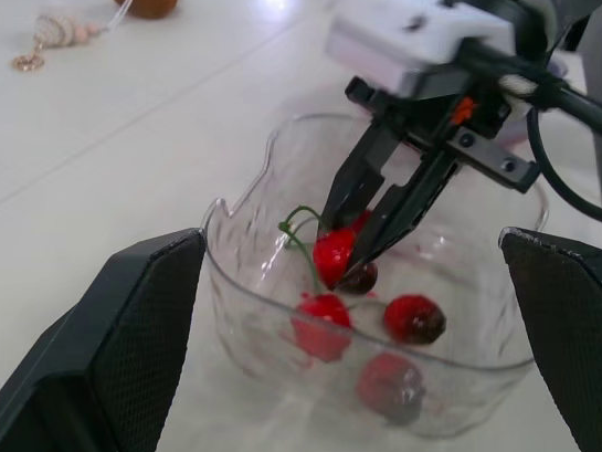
Estimate the camera's range to the spot at (410, 30).
12.5 cm
Is the spot at (93, 292) at less than 12 cm from the camera?
yes
Need depth of the spot at (357, 308) from the camera.
24.0 cm
Work out how far the spot at (198, 95) is from the camera's viewpoint.
41.1 cm
Please report the distance between the lens and the spot at (299, 228).
28.1 cm
What's the camera's distance to the spot at (147, 437)?
6.9 cm
So how far away from us is the spot at (556, 358) in this picture?
7.7 cm
